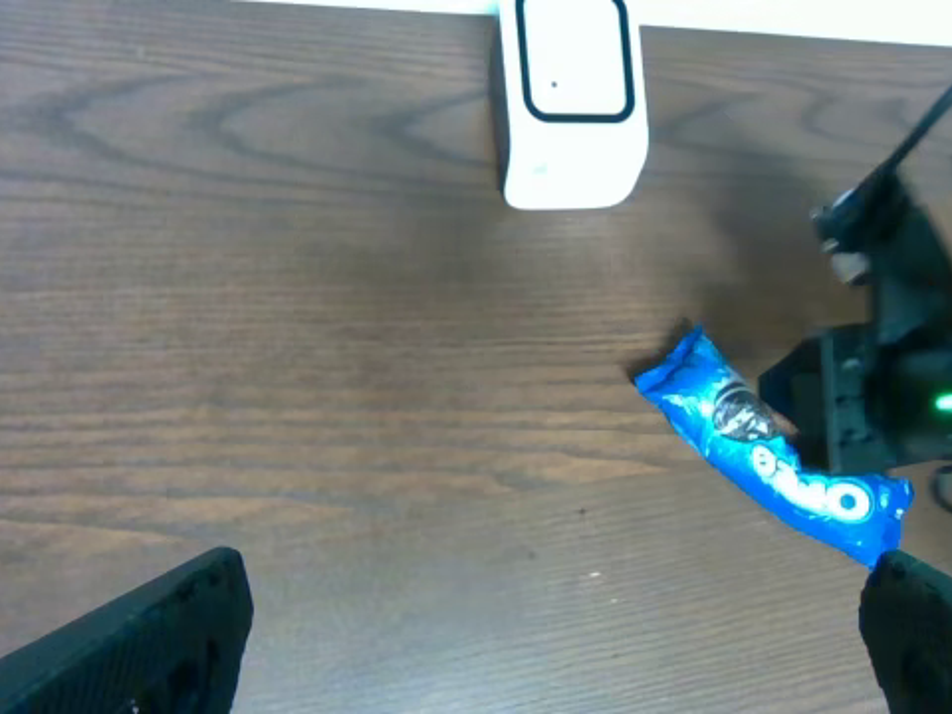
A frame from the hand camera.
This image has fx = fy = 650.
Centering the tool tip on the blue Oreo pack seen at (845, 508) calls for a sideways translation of 6.8 in right.
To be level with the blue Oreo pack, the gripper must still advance 9.1 in.
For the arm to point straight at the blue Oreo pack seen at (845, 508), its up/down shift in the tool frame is 6.9 in down.
